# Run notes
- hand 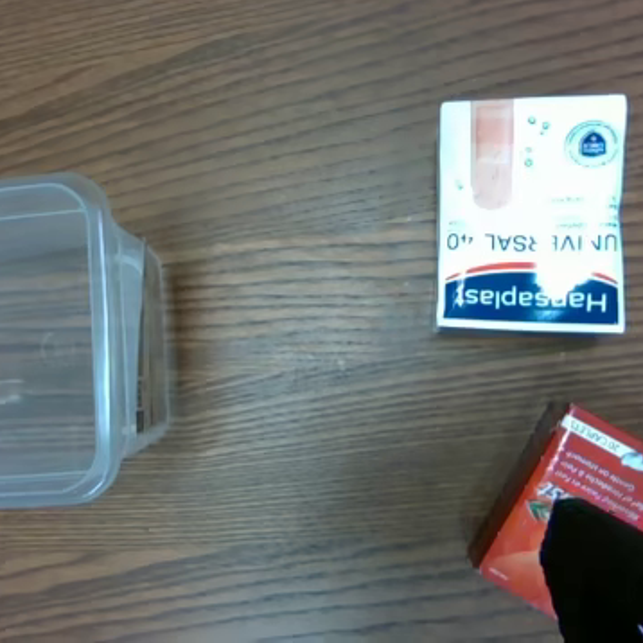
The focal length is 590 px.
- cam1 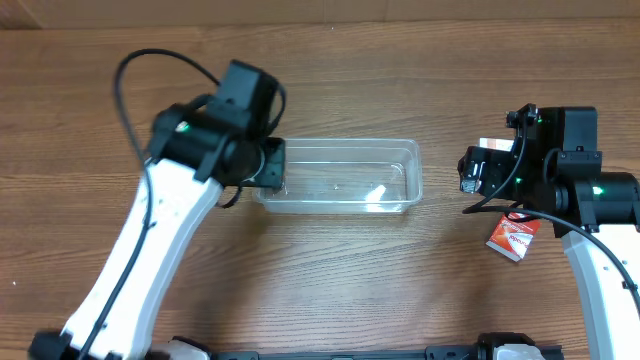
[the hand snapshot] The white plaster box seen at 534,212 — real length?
Around 4.2in, longest side.
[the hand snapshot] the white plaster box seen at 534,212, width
About 3.0in across.
